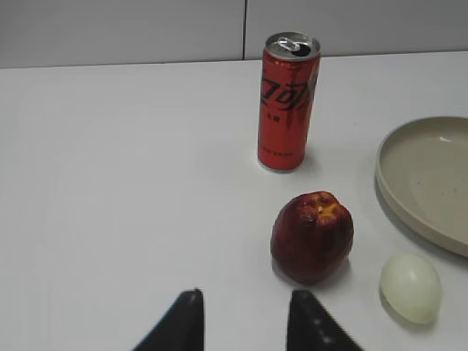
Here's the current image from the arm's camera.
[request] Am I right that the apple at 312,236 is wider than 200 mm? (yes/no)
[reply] no
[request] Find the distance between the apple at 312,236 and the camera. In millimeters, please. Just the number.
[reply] 336
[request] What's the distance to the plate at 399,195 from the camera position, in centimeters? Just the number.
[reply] 44.2
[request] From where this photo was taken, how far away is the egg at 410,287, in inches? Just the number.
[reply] 13.2
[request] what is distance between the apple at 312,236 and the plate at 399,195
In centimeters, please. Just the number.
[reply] 15.2
